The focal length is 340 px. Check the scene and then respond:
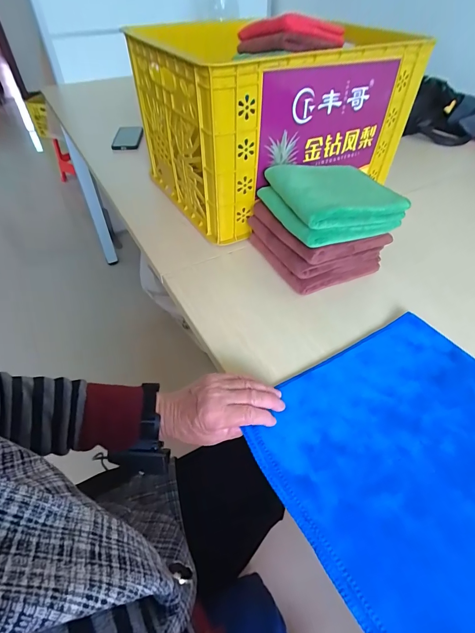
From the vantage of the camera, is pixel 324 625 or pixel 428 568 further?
pixel 324 625

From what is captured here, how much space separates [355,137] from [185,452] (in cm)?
68.1

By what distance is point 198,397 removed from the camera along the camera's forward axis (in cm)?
37.7

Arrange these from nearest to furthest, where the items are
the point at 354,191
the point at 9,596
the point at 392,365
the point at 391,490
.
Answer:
the point at 9,596, the point at 391,490, the point at 392,365, the point at 354,191

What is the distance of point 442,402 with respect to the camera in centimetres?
41.7

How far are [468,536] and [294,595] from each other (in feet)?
2.756

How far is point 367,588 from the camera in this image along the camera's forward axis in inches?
11.43

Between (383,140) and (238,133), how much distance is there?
0.385m

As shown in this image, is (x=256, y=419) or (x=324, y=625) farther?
(x=324, y=625)

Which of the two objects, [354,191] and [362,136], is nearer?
[354,191]

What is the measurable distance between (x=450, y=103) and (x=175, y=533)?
64.28 inches

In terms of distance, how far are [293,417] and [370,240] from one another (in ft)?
1.080

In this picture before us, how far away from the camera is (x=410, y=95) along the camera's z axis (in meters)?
0.714

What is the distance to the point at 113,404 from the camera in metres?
0.383

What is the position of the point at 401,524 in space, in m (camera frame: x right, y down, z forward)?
(0.157, 0.200, 0.323)

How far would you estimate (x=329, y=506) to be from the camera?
33.3 centimetres

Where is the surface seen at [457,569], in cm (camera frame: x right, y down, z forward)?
(19.6, 22.5, 30.0)

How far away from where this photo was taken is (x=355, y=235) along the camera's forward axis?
1.709ft

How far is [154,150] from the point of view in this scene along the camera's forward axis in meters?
0.841

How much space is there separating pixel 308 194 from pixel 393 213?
0.132 metres

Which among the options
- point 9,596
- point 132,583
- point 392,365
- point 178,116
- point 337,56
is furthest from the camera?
point 178,116

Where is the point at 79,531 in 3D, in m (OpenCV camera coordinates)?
(-0.080, 0.109, 0.171)

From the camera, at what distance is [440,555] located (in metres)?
0.307
